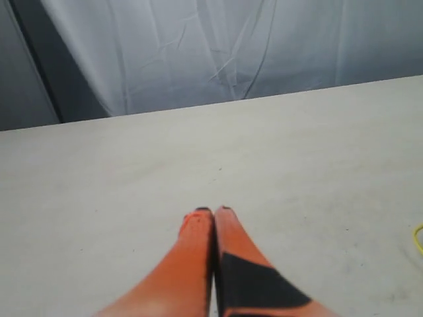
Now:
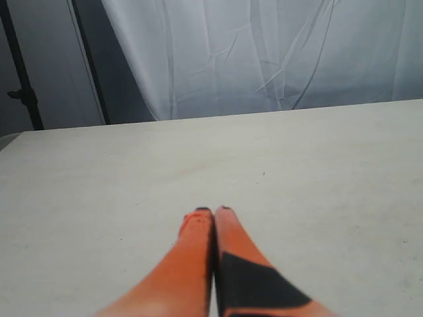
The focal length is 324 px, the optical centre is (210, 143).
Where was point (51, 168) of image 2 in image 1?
[2, 179]
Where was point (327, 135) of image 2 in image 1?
[277, 124]
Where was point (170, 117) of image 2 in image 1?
[125, 110]
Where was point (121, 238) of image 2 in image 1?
[84, 251]
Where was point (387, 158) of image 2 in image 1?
[331, 145]
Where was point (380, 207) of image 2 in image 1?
[325, 196]
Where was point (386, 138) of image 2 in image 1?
[330, 124]
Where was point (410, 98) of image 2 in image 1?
[351, 79]
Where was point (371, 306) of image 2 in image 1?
[318, 293]
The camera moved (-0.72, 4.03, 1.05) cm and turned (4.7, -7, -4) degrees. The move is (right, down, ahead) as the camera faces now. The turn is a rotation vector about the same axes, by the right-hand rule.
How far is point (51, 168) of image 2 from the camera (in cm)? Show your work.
Match in image 1: (2, 179)
Lens distortion: small
Without the rotation = (2, 179) rotated by (-4.7, 7, 4) degrees = (50, 190)
Parallax in y = 190 - 168 = 22 px
Pixels from centre = 190 - 143 = 47 px
Depth = (focal length × move down - pixels from centre × move ahead) / parallax = (324 × 4.03 - 47 × 1.05) / 22 = (1305.72 - 49.35) / 22 = 1256.37 / 22 = 57.1 cm
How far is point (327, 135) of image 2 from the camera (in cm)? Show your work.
Match in image 1: (277, 124)
Lens distortion: small
Without the rotation = (277, 124) rotated by (-4.7, 7, 4) degrees = (320, 157)
Parallax in y = 157 - 135 = 22 px
Pixels from centre = 157 - 143 = 14 px
Depth = (focal length × move down - pixels from centre × move ahead) / parallax = (324 × 4.03 - 14 × 1.05) / 22 = (1305.72 - 14.7) / 22 = 1291.02 / 22 = 58.7 cm
